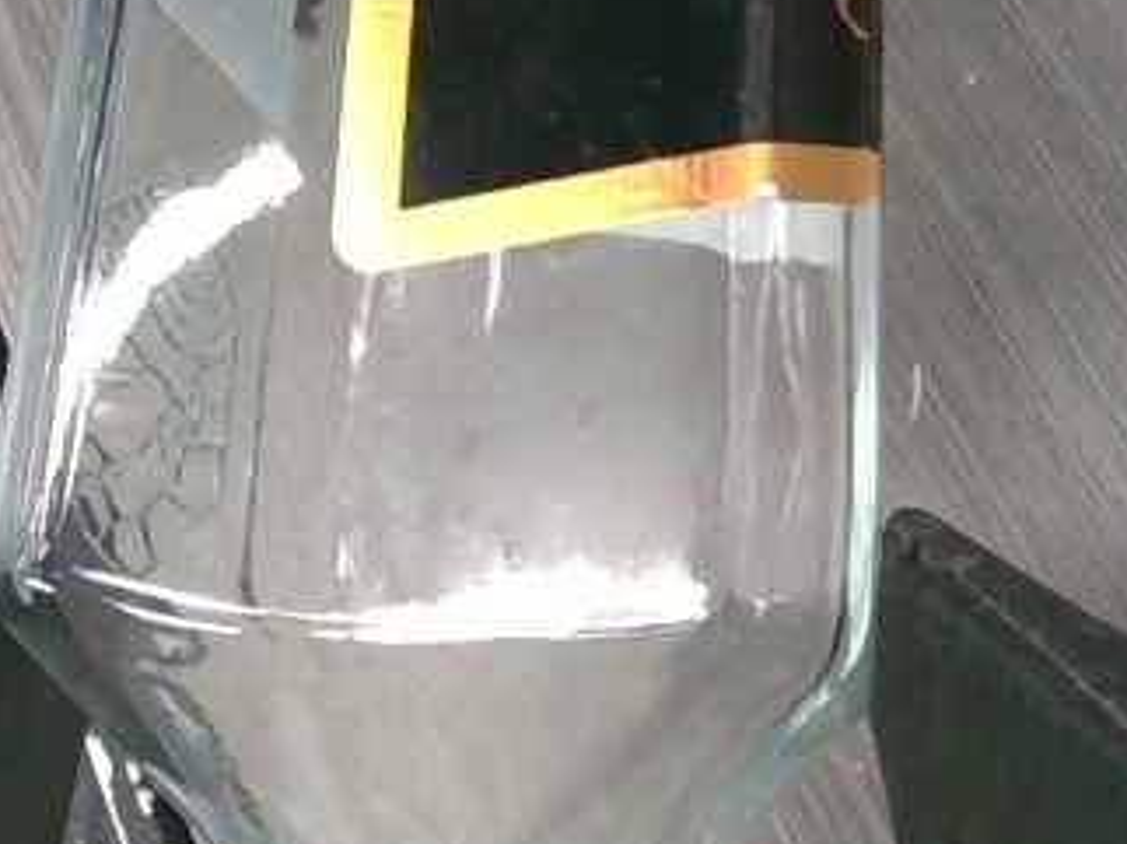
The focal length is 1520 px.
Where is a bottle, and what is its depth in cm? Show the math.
Position in the image: (432, 502)
Opposite edges: (25, 329), (872, 340)
Span in pixels = √((872 − 25)² + (340 − 329)²) = 847 px
Real span ≈ 6.9 cm
Distance from the camera = focal length × real span / span in pixels = 1520 × 6.9 / 847 = 12.4 cm
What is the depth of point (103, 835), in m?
0.327
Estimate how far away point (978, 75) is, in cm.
29.0
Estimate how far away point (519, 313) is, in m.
0.116
